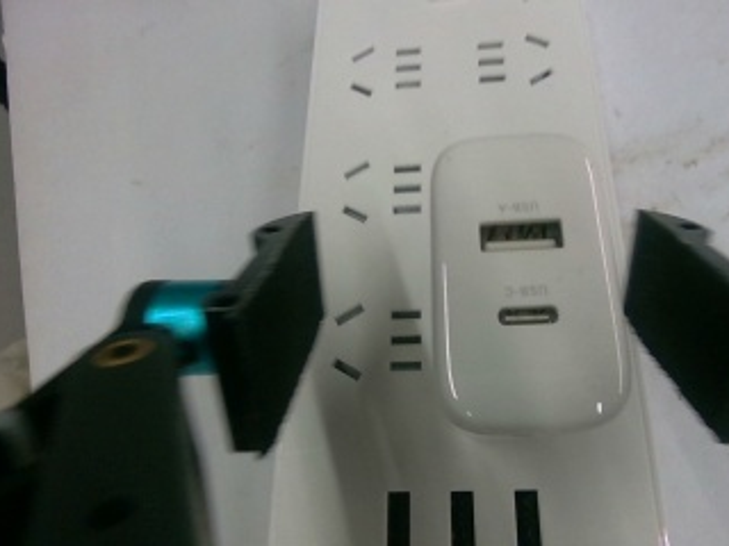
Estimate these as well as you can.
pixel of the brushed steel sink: No brushed steel sink in view
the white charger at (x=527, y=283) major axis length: 8 centimetres
